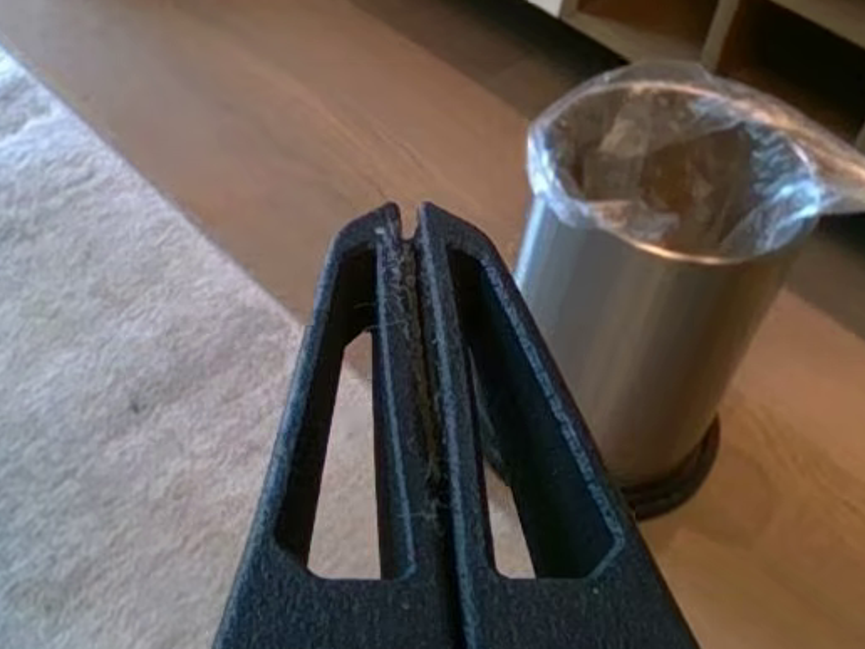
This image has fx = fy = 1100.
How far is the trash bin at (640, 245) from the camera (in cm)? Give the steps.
Actual size ≈ 20.5 cm
Opposite edges: (528, 161), (755, 331)
Size in the image = √((755 - 528)² + (331 - 161)²) = 284 px
Distance = focal length · actual size / size in the image = 1100 · 20.5 / 284 = 79.4 cm
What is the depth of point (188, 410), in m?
0.995
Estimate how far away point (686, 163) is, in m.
0.845
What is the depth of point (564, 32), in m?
1.457
